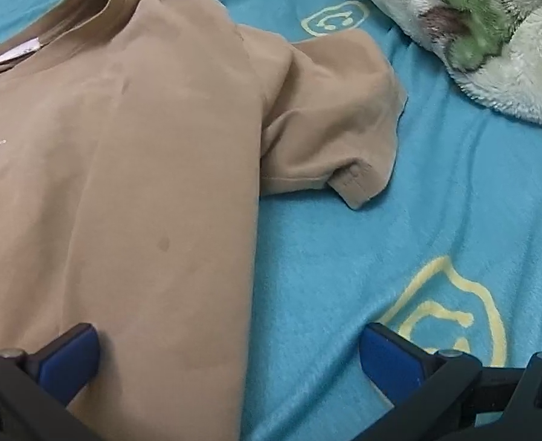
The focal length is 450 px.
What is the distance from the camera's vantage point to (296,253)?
0.19 metres

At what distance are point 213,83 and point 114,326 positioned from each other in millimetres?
155

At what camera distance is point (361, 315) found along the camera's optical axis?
0.549 ft

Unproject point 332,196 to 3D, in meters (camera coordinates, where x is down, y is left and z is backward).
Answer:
(-0.012, -0.030, -0.219)

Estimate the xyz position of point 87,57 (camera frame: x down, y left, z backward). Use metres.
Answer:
(-0.126, 0.139, -0.310)

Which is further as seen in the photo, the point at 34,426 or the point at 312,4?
the point at 312,4

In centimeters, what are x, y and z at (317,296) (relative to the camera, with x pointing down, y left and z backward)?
(3.0, -1.9, -17.5)

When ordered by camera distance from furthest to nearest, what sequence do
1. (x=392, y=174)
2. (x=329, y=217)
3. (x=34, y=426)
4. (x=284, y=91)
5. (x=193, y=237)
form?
(x=284, y=91) → (x=392, y=174) → (x=329, y=217) → (x=193, y=237) → (x=34, y=426)

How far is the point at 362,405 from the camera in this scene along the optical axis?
144 millimetres

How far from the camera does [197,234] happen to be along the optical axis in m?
0.17

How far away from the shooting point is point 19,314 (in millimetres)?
153

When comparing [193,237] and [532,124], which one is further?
[532,124]

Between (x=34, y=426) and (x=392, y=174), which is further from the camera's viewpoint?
(x=392, y=174)

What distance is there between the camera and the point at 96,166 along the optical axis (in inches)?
7.97

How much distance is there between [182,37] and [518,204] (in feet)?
0.77

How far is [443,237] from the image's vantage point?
203 millimetres

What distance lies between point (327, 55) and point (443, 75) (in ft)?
0.28

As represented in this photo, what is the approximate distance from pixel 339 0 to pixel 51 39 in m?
0.30

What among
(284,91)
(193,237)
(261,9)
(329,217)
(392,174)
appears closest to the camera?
(193,237)

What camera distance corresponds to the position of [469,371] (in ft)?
0.27

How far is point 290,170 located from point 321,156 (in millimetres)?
18

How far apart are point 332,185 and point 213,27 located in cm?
15.1

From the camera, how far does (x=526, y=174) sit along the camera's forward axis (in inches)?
8.93
